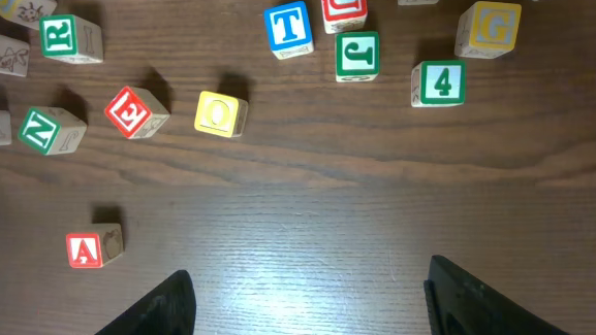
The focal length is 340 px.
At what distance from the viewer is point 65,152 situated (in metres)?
0.288

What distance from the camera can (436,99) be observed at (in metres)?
0.233

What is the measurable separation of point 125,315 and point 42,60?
317 millimetres

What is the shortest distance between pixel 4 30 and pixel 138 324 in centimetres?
35.3

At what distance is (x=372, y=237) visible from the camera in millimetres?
279

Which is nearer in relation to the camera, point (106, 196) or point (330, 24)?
point (330, 24)

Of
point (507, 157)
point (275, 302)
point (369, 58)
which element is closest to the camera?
point (369, 58)

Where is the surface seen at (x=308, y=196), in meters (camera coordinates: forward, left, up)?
(0.281, -0.009, -0.024)

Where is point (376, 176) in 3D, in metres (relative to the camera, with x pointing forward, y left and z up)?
(0.273, -0.064, -0.008)

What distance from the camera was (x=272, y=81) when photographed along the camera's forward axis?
0.897ft

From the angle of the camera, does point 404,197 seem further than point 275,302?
No

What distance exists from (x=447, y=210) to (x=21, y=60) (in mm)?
382

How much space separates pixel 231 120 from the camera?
9.82 inches

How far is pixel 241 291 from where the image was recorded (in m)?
0.297

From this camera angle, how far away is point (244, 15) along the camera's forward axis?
27.0cm

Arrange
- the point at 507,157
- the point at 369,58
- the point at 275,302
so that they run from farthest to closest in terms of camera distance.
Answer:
the point at 275,302 > the point at 507,157 > the point at 369,58

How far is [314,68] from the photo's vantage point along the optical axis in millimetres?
269

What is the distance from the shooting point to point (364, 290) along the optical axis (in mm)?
285

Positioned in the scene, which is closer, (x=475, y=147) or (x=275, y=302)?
(x=475, y=147)

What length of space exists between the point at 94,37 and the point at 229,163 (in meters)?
0.151

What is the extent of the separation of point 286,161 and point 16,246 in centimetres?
27.3

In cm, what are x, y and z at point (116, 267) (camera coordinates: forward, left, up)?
(30.8, 16.7, -9.2)

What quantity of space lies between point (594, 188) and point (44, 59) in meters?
0.466
